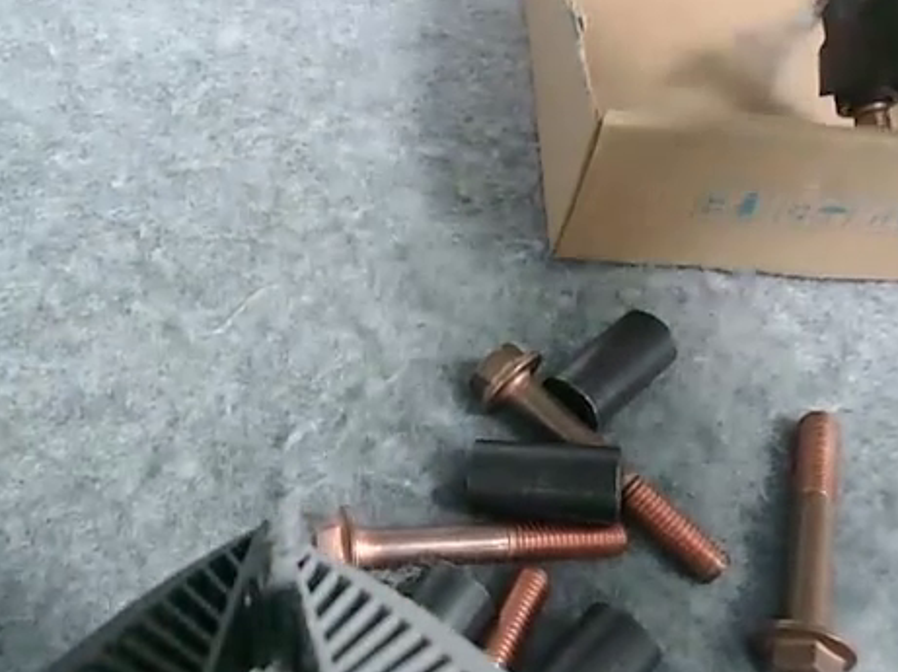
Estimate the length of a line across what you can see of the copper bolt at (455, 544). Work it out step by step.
Actual size: about 7.0 cm
Edge pixels: (314, 536), (615, 555)
Apparent size = sqrt((615 - 314)^2 + (555 - 536)^2) = 302 px
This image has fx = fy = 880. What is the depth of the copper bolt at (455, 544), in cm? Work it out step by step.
Distance = focal length * actual size / apparent size = 880 * 7.0 / 302 = 20.4 cm
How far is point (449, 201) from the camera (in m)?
0.271
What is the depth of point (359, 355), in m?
0.238
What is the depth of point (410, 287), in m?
0.252
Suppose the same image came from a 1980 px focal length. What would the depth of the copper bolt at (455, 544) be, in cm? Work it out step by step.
Distance = focal length * actual size / apparent size = 1980 * 7.0 / 302 = 45.9 cm
